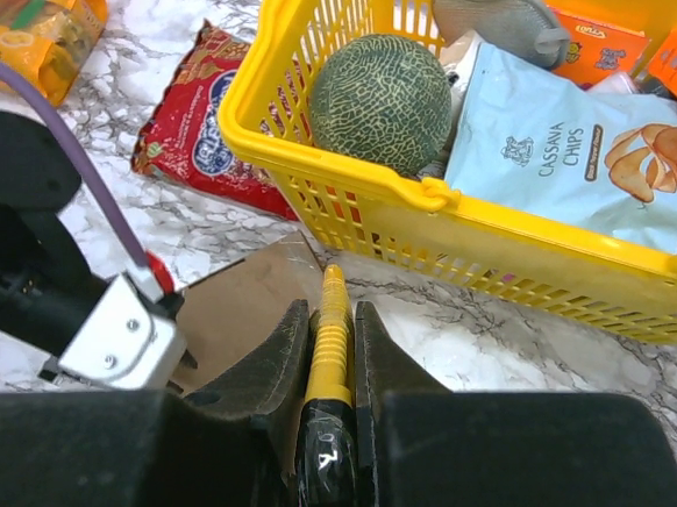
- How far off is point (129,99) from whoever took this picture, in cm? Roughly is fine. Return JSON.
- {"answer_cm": 60}
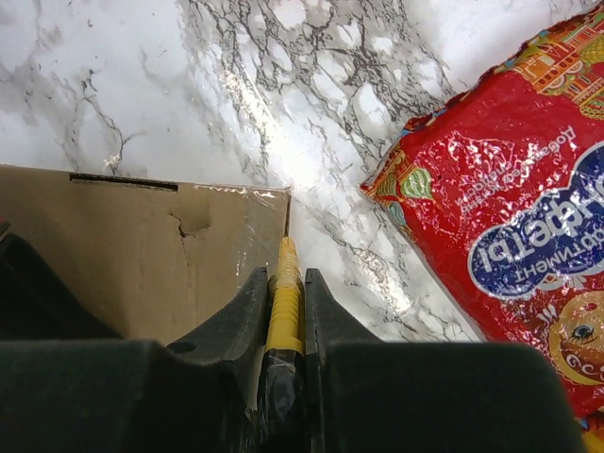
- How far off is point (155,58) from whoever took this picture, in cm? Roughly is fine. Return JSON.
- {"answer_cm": 26}
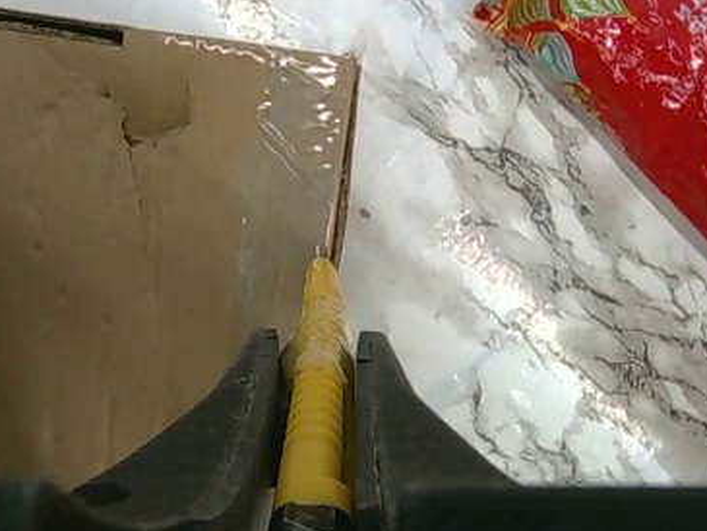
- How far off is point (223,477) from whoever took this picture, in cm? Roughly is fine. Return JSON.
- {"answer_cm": 8}
